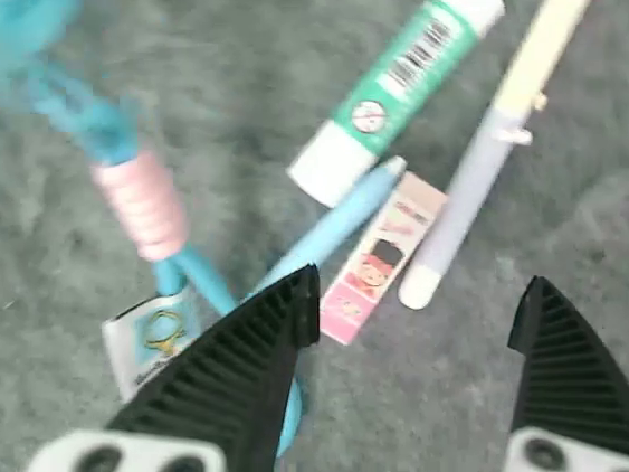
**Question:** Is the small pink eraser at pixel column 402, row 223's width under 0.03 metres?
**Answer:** Yes.

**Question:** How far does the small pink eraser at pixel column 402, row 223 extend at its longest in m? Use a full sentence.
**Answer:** Lengthwise, the small pink eraser at pixel column 402, row 223 comes in at around 0.060 metres.

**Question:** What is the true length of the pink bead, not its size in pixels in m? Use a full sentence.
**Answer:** Physically, the pink bead is about 0.029 metres in length.

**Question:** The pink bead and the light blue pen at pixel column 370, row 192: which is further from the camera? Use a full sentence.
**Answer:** Comparing the pink bead with the light blue pen at pixel column 370, row 192, the object at greater depth is the light blue pen.

